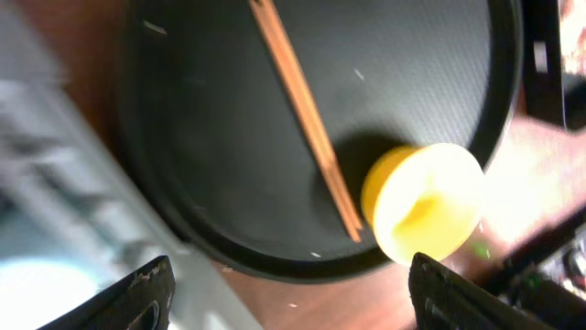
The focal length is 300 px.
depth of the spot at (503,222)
The depth is 0.388 m.
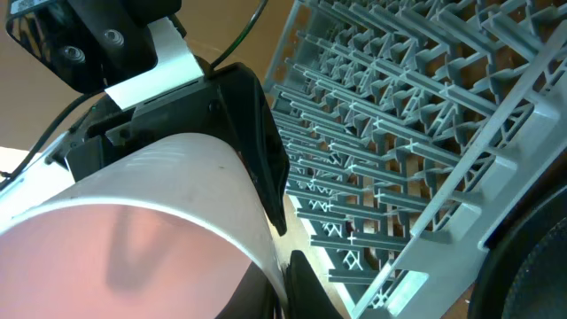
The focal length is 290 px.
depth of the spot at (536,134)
The depth is 0.193 m.
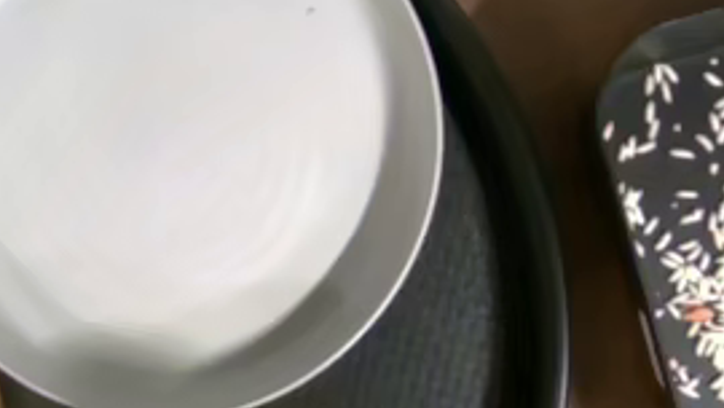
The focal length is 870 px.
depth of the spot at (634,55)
The depth is 0.302 m.
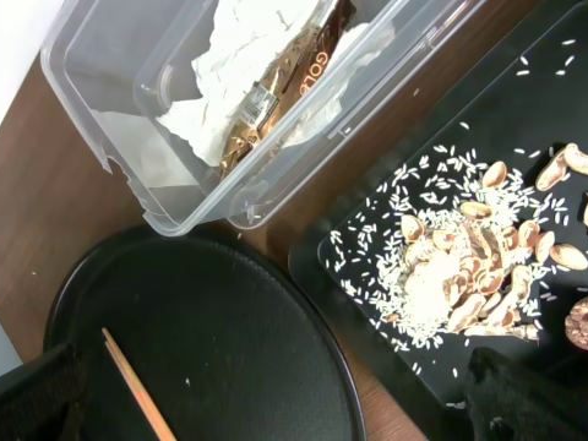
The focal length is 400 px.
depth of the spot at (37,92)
The depth is 0.439 m.
